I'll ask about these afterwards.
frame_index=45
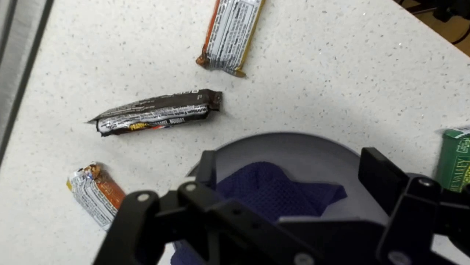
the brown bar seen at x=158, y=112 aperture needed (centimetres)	3.1
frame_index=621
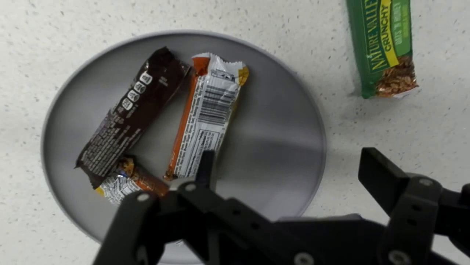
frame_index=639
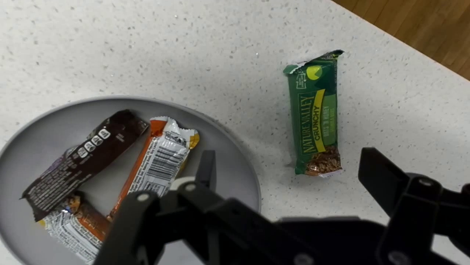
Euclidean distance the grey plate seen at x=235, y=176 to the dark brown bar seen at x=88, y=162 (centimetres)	14.0
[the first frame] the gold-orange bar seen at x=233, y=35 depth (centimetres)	23.8
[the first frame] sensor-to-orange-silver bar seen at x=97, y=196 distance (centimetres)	30.2
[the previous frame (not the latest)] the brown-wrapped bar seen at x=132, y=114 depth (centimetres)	20.9
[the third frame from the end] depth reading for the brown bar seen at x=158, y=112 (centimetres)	26.6
